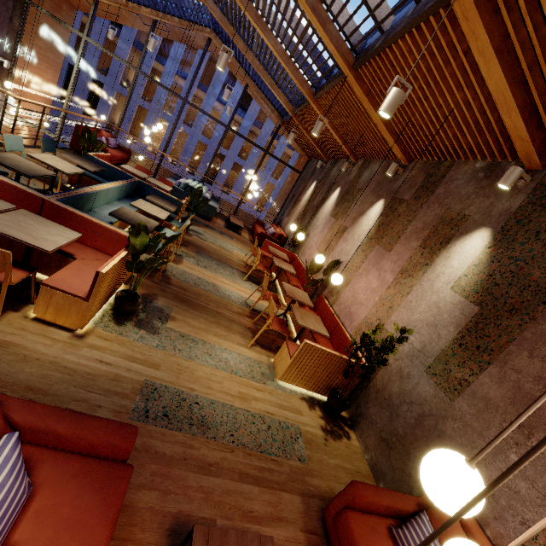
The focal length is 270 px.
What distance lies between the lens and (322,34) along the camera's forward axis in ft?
15.4

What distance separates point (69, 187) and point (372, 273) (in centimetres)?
666

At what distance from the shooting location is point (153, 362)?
3.19 m

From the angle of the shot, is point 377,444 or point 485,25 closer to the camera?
point 485,25

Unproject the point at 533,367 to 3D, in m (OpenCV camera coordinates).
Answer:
(2.39, 0.87, 2.51)

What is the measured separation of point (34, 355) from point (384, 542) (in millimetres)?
3445

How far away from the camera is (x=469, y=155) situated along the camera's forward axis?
13.6 ft

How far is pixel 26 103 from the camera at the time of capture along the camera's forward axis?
12.0 meters

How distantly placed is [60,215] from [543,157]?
19.4 ft

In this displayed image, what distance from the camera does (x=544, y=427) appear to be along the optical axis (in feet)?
7.47

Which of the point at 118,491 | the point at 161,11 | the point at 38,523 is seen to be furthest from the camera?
the point at 161,11

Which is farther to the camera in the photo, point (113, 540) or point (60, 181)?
point (60, 181)

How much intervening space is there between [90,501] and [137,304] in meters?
2.36

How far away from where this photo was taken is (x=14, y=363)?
239cm

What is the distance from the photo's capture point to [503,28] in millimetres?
2586

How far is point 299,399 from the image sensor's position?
13.0ft

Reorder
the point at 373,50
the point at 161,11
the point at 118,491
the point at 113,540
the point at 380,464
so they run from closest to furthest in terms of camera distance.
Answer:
the point at 118,491, the point at 113,540, the point at 380,464, the point at 373,50, the point at 161,11

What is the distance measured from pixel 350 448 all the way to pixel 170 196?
661 cm

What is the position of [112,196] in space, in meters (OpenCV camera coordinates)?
(-3.20, -1.52, 5.43)

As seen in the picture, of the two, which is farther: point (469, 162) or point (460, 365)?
point (469, 162)

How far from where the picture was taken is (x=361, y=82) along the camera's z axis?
16.3 ft

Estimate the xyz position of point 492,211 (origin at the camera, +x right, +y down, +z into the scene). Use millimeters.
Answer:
(2845, -801, 3535)

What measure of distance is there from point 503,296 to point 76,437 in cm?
401
